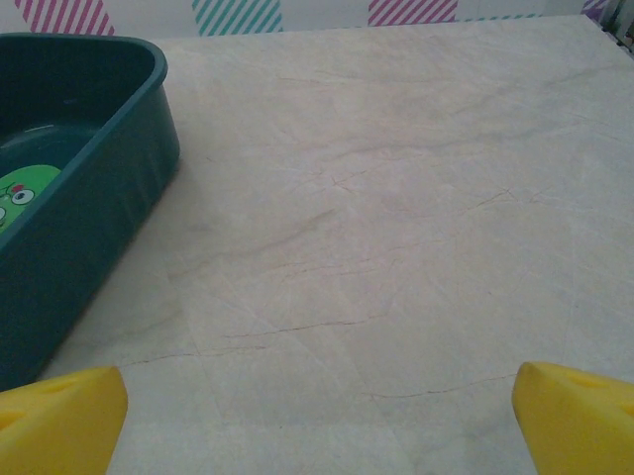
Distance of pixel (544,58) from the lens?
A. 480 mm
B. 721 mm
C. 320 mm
C
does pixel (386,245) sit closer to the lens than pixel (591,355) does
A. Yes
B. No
B
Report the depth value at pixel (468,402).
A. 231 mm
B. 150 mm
B
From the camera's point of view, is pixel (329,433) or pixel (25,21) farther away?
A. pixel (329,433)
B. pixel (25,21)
B
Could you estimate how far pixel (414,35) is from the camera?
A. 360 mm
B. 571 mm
A
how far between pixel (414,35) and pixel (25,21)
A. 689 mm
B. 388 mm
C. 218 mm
B
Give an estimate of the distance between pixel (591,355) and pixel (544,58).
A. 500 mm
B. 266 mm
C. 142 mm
B
